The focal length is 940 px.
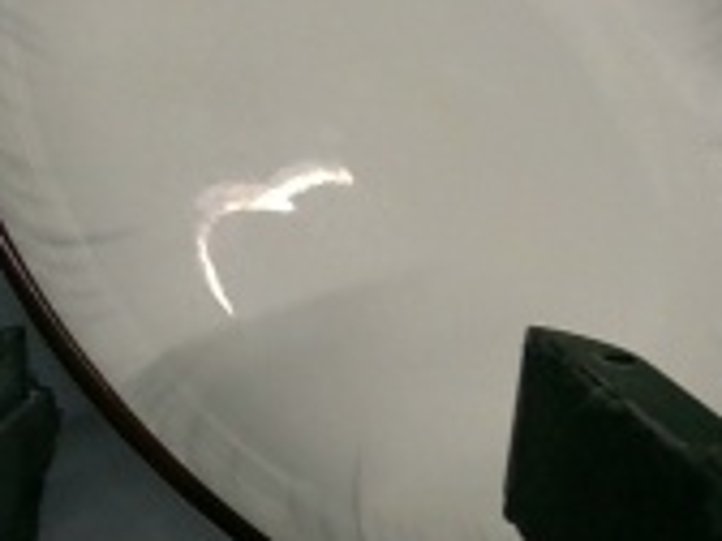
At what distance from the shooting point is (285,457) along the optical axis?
0.143 metres

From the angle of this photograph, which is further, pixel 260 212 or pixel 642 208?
pixel 642 208

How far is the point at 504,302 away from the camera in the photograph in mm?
179

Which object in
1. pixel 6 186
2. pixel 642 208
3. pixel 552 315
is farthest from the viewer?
pixel 642 208

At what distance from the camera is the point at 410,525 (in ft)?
0.492

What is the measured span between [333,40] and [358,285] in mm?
50

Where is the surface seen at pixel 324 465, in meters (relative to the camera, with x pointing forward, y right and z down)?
(0.146, -0.006, 0.031)

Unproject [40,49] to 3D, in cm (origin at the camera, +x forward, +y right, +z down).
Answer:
(14.2, -5.0, -3.5)

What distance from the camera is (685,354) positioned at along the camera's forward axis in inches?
7.41

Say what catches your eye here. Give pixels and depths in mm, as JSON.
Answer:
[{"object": "plate", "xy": [444, 191], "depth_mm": 182}]

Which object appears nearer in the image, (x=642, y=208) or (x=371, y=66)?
(x=371, y=66)

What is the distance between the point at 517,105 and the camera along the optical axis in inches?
7.94

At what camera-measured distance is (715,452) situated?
0.079m

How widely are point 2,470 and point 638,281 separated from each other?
14.9cm

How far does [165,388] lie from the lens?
0.446 feet

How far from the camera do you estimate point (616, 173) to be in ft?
0.685

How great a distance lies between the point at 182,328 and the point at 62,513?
34 millimetres

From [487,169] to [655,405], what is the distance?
10.8cm
